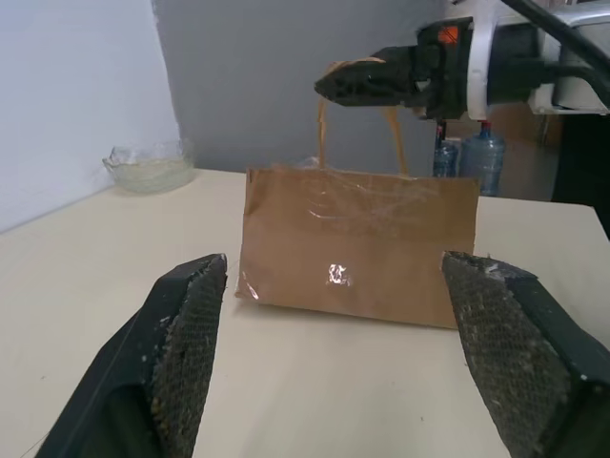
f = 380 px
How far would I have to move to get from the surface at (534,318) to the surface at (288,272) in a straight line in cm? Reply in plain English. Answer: That's roughly 27.8 cm.
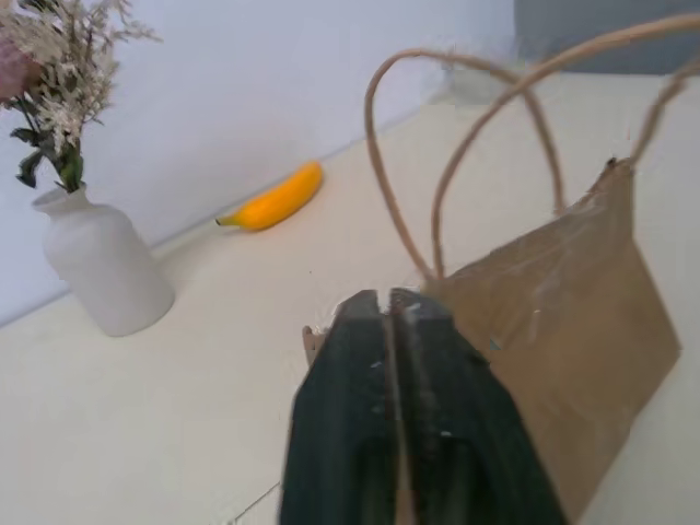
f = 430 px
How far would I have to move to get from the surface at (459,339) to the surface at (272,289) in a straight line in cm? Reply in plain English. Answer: That's roughly 36.2 cm.
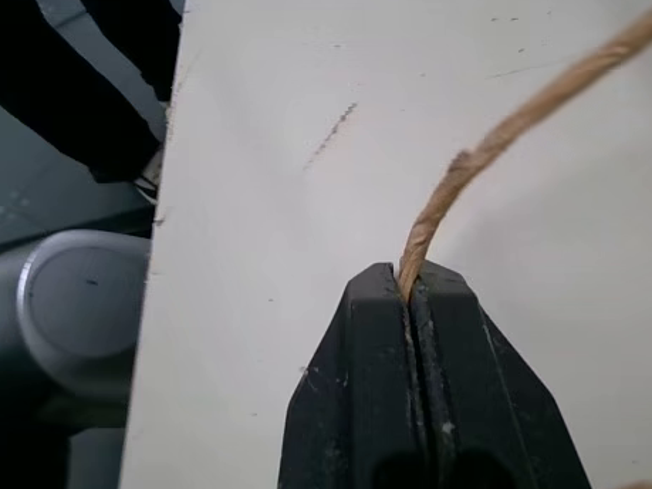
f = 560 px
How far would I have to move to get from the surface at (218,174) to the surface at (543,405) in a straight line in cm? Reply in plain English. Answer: That's roughly 10.0 cm.
